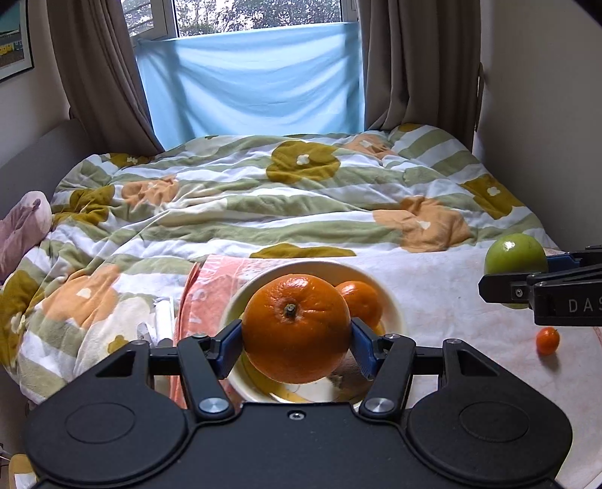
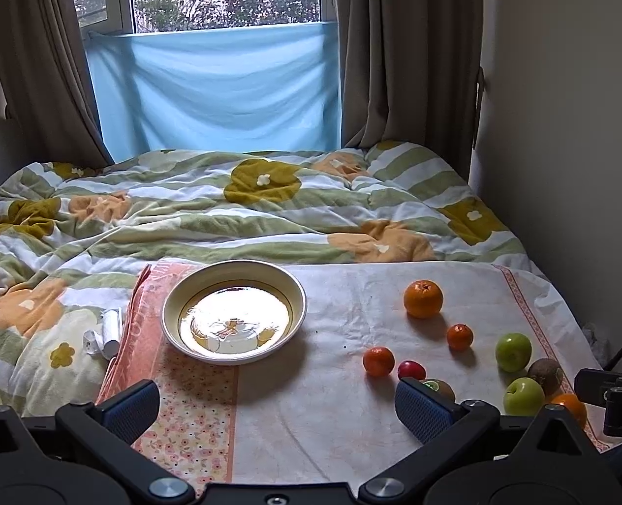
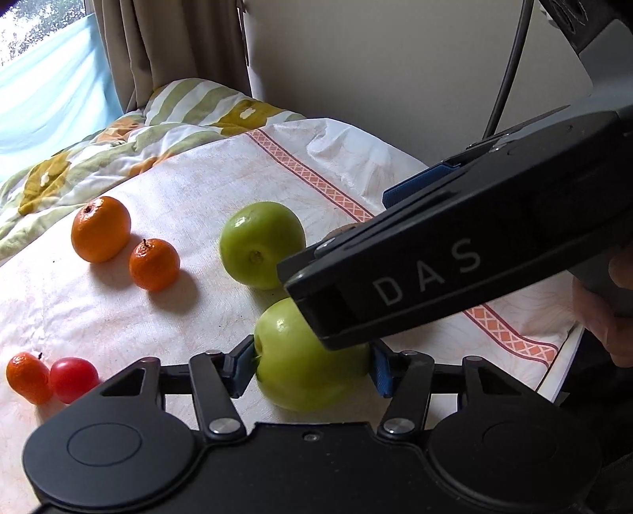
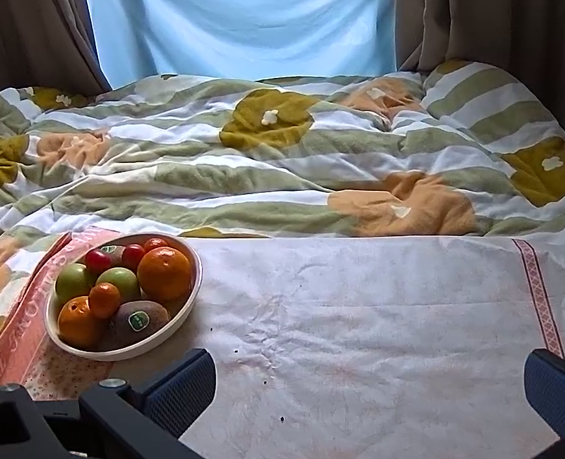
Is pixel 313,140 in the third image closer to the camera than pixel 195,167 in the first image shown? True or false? true
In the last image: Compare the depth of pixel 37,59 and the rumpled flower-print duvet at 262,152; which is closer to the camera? the rumpled flower-print duvet at 262,152
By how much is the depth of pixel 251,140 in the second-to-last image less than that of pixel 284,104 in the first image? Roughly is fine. 995 mm
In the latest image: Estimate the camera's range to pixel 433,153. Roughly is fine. 1017 mm
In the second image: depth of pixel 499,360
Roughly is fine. 428 mm
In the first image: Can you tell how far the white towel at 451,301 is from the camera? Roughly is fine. 329 mm
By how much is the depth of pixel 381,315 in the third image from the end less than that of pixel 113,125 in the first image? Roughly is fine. 601 mm
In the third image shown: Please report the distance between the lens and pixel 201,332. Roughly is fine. 172 mm
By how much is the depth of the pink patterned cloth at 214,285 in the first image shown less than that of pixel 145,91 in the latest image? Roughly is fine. 1167 mm
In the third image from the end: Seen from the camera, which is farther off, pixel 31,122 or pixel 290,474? pixel 31,122
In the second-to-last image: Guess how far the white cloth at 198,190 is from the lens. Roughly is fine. 266 mm
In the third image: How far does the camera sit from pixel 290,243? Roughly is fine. 170 mm
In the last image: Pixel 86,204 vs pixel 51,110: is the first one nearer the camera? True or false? true
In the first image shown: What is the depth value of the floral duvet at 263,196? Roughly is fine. 829 mm
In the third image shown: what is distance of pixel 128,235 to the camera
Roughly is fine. 217 mm
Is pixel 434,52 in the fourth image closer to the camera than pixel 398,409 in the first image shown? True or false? false
